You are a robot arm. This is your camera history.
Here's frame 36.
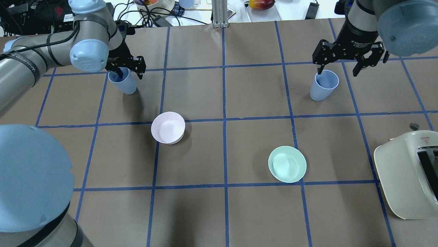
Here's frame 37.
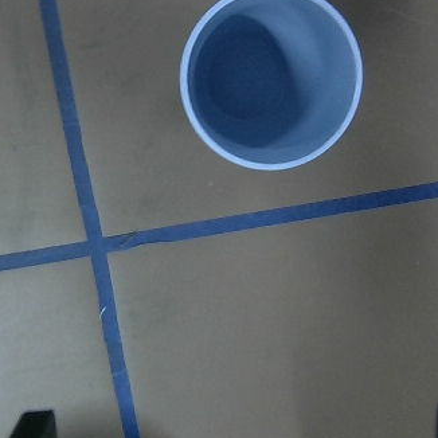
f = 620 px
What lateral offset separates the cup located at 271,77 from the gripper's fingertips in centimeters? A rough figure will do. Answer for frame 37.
For the fingers to line up with the cup located at 271,77, the hand should shift 3 cm to the right.
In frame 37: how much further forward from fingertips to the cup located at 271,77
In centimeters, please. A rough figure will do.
The axial distance from the jaws to the cup located at 271,77 is 22 cm.
